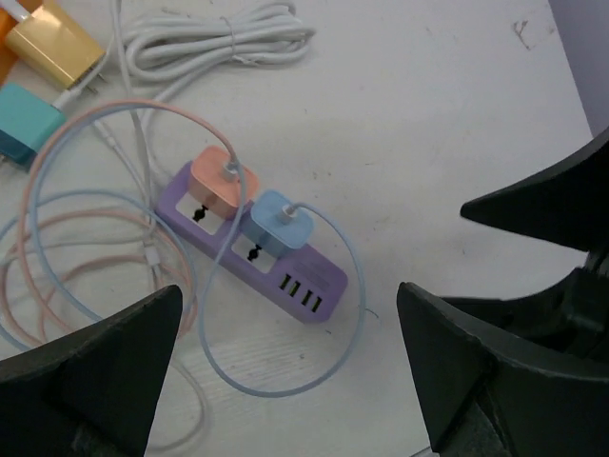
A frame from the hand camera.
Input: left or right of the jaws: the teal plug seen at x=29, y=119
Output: left
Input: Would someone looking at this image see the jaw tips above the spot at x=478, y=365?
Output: yes
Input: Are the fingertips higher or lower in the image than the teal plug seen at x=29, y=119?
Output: lower
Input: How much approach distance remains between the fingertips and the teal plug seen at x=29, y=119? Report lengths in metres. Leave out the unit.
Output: 0.137
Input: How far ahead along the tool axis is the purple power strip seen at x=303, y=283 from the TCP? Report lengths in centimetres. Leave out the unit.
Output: 8.2
